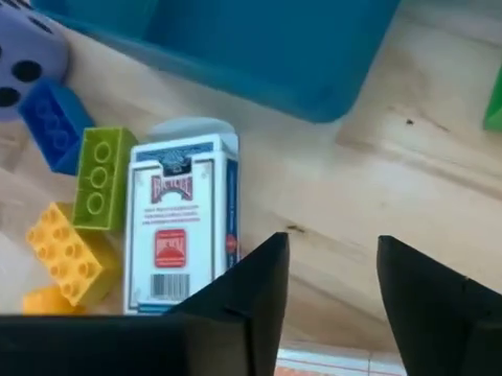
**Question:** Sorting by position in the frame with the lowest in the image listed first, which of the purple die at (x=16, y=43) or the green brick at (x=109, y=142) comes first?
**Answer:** the green brick

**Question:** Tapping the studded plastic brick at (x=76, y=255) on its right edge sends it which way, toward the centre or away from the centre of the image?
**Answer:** away from the centre

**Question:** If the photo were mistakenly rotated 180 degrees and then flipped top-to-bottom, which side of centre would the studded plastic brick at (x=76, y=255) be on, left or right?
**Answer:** right

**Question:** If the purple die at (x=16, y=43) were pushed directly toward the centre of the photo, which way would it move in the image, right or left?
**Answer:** right

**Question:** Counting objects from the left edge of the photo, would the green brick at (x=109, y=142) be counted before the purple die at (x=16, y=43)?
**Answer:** no

